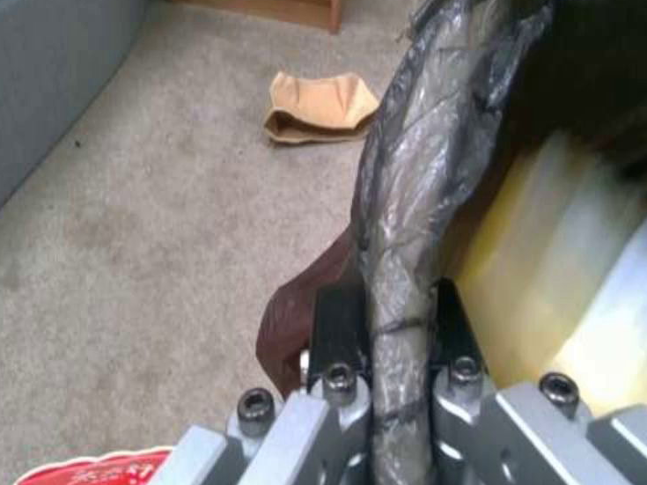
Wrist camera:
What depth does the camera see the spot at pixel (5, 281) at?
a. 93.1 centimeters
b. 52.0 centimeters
b
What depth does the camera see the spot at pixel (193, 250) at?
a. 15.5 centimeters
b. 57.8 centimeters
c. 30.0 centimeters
b
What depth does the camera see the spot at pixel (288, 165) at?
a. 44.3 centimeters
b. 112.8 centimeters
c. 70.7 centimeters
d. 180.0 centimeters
c
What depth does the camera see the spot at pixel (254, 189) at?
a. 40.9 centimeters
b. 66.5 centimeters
b
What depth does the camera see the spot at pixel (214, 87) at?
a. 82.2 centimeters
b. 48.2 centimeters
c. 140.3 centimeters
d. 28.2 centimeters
a
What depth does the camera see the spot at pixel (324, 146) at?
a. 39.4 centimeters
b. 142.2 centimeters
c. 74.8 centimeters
c
